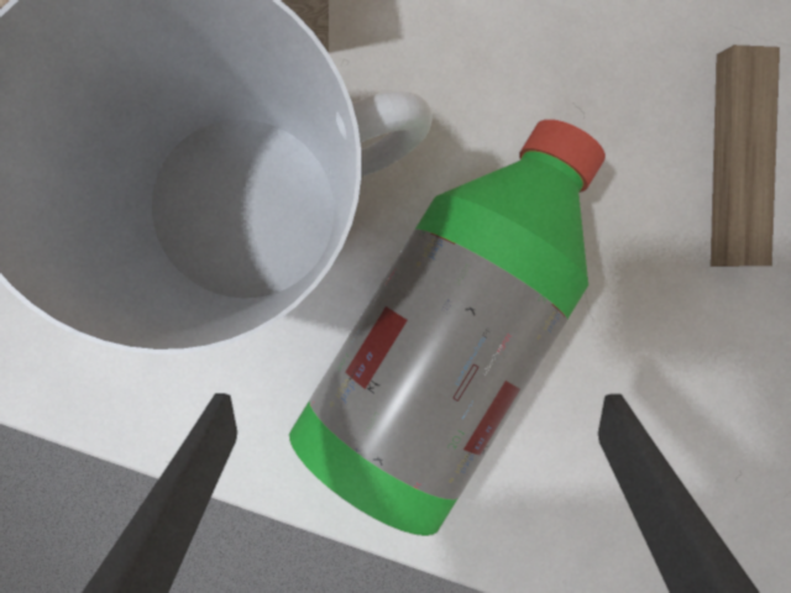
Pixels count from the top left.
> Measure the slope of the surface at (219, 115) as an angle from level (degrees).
86
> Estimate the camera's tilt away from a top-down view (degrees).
8
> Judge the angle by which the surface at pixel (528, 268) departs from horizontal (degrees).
2
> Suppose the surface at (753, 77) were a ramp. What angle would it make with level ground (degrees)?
0
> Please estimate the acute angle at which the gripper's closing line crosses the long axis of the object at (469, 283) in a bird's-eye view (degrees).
58
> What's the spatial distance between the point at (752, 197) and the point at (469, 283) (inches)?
6.4
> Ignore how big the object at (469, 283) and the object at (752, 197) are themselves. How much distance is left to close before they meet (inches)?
3.1
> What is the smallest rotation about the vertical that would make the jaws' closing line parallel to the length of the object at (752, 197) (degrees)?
90
